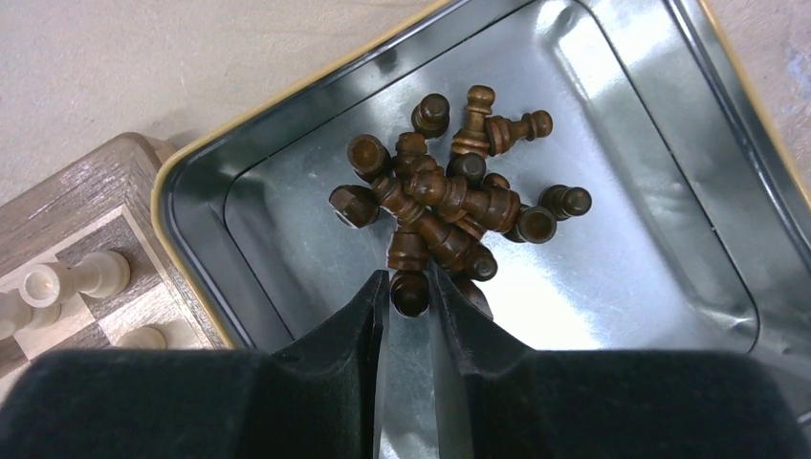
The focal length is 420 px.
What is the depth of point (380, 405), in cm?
11.0
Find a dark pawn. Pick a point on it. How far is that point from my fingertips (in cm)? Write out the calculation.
Where the fingertips would meet: pixel (408, 278), depth ≈ 15.0 cm
Dark pawn: pixel (567, 201), depth ≈ 15.3 cm
Ahead = object depth - fingertip depth = 15.3 - 15.0 = 0.3 cm
Right of the fingertips ≈ 5.9 cm
Down from the fingertips ≈ -2.8 cm
Total distance = √(ahead² + right² + down²) = √(0.3² + 5.9² + (-2.8)²) = 6.5 cm
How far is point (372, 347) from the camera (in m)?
0.09
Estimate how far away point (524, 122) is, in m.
0.17
